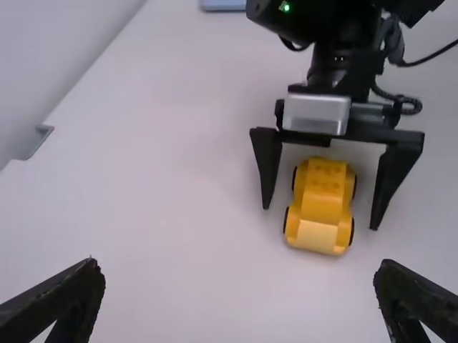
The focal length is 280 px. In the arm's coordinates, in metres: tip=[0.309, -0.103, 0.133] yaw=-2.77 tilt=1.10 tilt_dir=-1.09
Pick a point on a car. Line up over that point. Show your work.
Car: pixel (320, 207)
Where the gripper would land: (282, 333)
Gap right in the image ≈ 0.045 m
Gap up in the image ≈ 0.089 m
Image right, in the arm's axes = (cos(yaw), sin(yaw)) = (cos(-2.77), sin(-2.77)) = (-0.932, -0.363)
Image up, in the arm's axes = (-sin(yaw), cos(yaw)) = (0.363, -0.932)
Move = gap right × image right + gap up × image up = 0.045 × (-0.932, -0.363) + 0.089 × (0.363, -0.932) = (-0.010, -0.099) m
New position = tip + move = (0.309, -0.103) + (-0.010, -0.099) = (0.299, -0.202) m
Distance to move = √((-0.010)² + (-0.099)²) = 0.100 m
Lined up to begin with (within 0.02 m)? 0.100 ≥ 0.02, so no
